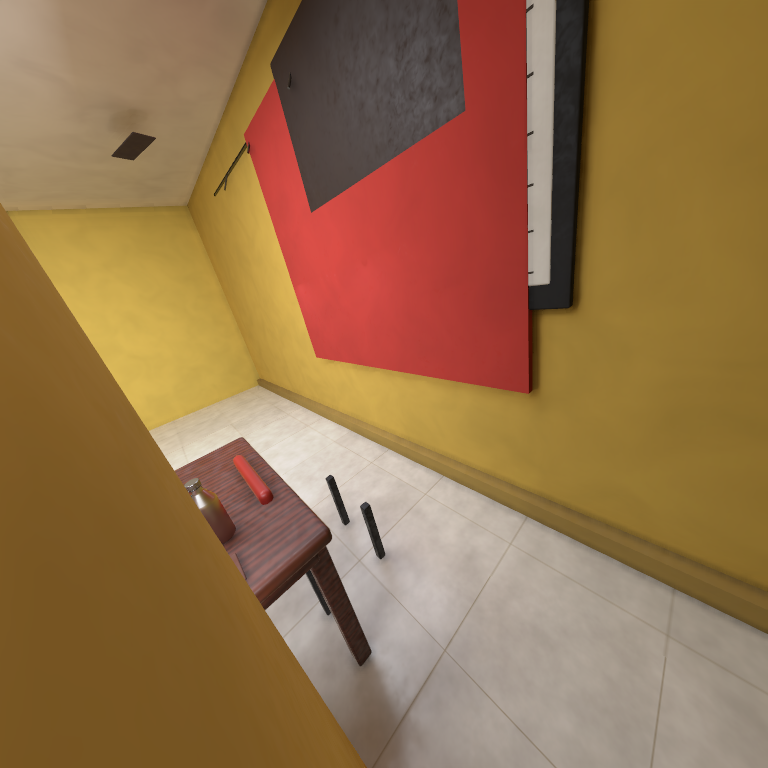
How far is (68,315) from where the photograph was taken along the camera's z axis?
0.292 metres

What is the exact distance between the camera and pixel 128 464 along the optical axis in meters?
0.212

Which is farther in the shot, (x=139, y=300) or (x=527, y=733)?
(x=139, y=300)

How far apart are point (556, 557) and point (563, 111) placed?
6.013 feet

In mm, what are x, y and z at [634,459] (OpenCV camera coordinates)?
(1054, 318, 1137)

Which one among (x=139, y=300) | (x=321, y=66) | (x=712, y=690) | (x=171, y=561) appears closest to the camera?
(x=171, y=561)

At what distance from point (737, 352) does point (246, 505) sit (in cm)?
171.5

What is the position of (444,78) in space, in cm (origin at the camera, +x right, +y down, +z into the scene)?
(23.1, -116.9, 103.4)

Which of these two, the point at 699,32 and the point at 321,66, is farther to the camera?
the point at 321,66

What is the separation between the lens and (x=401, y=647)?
1171 mm

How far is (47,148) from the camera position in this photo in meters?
2.265

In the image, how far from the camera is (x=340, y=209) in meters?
1.722

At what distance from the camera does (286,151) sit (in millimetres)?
1870

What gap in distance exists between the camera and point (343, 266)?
1933 mm

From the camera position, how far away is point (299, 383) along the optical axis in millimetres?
3725

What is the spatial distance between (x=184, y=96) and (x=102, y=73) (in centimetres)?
48.0

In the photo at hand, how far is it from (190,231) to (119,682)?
5.587m

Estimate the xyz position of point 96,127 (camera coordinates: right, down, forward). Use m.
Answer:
(-2.300, -2.052, 2.162)

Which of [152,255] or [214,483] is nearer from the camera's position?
[214,483]

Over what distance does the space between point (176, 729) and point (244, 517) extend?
105.7 cm

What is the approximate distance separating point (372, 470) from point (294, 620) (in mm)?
1075

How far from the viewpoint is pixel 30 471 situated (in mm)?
99

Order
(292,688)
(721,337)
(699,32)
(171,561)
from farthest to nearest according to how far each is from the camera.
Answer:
(721,337) → (699,32) → (292,688) → (171,561)
